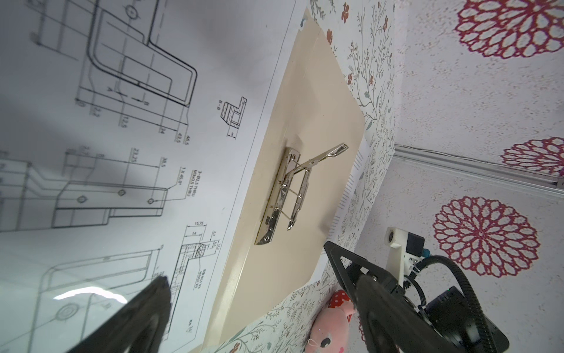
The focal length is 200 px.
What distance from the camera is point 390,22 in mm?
312

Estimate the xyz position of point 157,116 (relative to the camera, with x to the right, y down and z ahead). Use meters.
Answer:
(-0.056, -0.029, 0.103)

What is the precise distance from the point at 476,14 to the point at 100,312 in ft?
1.840

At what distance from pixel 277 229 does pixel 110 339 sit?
17.9 centimetres

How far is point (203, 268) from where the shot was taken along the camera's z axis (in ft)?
0.524

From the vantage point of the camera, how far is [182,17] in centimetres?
9.8

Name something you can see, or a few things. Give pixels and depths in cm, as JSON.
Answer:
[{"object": "drawing file", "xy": [137, 137], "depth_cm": 9.9}]

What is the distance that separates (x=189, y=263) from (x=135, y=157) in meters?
0.085

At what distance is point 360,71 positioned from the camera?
0.907ft

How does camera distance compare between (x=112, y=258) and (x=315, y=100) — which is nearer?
(x=112, y=258)

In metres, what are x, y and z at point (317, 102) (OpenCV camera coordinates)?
(0.056, -0.073, 0.212)

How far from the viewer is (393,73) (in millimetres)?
401

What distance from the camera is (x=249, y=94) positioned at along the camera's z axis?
0.463 feet

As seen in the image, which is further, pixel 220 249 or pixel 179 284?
pixel 220 249

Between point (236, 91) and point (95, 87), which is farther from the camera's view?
point (236, 91)

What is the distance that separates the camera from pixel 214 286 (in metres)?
0.177

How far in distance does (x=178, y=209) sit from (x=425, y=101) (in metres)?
0.618

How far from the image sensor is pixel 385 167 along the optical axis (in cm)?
65.8
